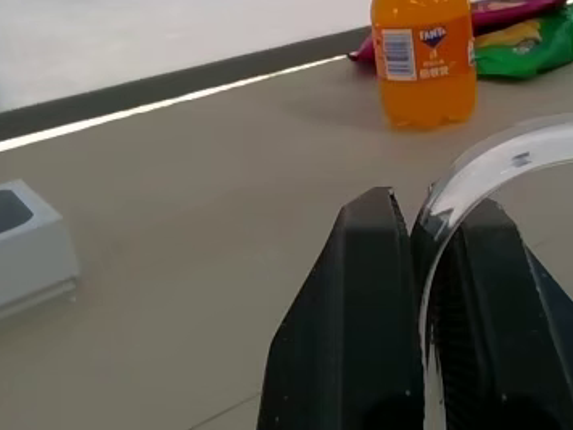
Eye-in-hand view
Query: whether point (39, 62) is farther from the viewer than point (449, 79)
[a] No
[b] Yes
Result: [b] Yes
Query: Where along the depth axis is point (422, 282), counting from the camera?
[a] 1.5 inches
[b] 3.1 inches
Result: [b] 3.1 inches
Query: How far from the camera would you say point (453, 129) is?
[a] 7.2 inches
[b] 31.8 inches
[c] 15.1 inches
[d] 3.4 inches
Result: [c] 15.1 inches
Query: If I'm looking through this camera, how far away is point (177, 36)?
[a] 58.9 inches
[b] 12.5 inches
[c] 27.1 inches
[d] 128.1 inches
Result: [c] 27.1 inches
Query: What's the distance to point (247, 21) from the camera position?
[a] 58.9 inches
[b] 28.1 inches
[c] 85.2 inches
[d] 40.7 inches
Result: [b] 28.1 inches
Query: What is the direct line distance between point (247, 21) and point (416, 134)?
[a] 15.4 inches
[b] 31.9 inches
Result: [a] 15.4 inches
